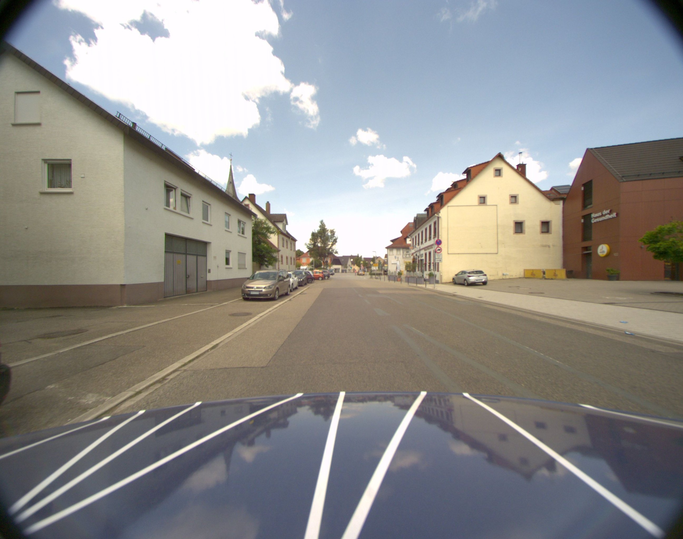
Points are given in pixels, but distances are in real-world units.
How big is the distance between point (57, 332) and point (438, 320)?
1091 centimetres

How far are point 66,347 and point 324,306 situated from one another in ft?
25.3

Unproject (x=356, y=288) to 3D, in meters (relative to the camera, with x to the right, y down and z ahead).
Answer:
(1.32, 1.55, 22.88)

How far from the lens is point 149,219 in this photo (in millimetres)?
10980

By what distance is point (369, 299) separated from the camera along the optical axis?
1420cm

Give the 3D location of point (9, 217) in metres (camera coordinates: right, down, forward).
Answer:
(-13.39, -2.20, 9.63)

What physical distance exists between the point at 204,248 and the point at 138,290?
615cm

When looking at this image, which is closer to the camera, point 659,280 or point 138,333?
point 138,333

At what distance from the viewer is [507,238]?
2546cm

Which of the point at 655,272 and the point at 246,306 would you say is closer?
the point at 246,306

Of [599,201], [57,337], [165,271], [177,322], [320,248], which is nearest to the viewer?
[57,337]

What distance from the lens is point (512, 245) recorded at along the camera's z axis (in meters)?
25.4

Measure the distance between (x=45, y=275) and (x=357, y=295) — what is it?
14.9m

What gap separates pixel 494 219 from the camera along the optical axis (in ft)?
84.0

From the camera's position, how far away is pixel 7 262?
964 cm

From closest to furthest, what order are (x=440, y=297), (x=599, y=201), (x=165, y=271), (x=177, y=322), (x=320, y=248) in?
(x=177, y=322) → (x=165, y=271) → (x=440, y=297) → (x=599, y=201) → (x=320, y=248)

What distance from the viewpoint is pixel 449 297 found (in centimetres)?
1701

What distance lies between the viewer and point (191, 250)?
14657mm

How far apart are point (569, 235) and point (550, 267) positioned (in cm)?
356

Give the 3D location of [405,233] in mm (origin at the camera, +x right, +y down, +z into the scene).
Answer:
(17400, -10739, 66114)

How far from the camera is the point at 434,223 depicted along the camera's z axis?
92.4ft

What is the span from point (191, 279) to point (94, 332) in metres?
8.85
